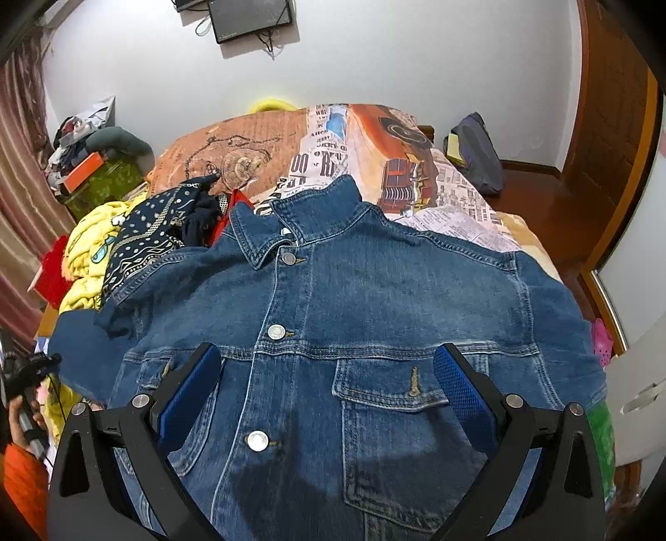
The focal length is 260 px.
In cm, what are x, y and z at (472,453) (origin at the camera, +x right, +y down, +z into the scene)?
(10.4, 12.7, 12.7)

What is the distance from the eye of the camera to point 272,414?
0.558 feet

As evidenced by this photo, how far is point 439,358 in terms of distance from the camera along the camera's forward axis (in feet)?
0.337

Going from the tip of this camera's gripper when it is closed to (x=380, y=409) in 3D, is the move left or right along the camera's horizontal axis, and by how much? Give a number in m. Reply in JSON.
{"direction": "right", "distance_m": 0.039}

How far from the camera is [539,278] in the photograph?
212 mm

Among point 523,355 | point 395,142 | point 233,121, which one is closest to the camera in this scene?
point 523,355

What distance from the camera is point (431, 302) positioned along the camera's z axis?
0.229m

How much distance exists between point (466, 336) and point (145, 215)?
489mm

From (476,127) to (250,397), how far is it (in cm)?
151.6

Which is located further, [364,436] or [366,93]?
[366,93]

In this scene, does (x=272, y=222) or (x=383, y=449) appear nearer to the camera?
(x=383, y=449)

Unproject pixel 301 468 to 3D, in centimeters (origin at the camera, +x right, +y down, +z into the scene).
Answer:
(-1.6, 12.8, 13.5)

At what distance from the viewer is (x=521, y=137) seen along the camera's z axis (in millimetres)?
1152

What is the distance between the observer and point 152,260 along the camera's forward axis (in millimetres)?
296

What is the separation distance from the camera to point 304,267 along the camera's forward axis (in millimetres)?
283

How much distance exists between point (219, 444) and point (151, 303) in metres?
0.202

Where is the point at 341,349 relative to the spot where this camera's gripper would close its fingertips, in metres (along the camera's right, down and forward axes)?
(0.012, 0.025, 0.078)

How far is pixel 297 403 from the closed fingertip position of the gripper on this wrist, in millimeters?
80

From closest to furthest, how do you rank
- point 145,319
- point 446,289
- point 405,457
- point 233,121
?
point 405,457
point 446,289
point 145,319
point 233,121

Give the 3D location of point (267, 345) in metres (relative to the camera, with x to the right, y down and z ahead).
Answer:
(-0.051, 0.061, 0.214)

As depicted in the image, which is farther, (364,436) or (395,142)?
(395,142)

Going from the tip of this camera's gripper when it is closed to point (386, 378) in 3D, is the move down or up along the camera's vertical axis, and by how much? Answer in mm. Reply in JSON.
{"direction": "down", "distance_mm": 43}

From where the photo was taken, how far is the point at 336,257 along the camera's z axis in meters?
0.284

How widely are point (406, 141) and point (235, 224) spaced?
473 millimetres

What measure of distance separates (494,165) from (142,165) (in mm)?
2179

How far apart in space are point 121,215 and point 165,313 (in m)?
0.369

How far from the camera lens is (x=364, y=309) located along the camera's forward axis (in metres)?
0.235
